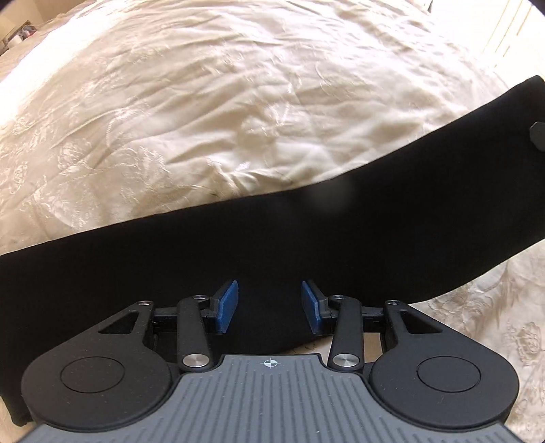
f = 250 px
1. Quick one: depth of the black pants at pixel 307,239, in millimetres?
Approx. 176 millimetres
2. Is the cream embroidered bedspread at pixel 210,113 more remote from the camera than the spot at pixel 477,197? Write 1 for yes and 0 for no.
1
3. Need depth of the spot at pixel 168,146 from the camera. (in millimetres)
Approx. 219 millimetres
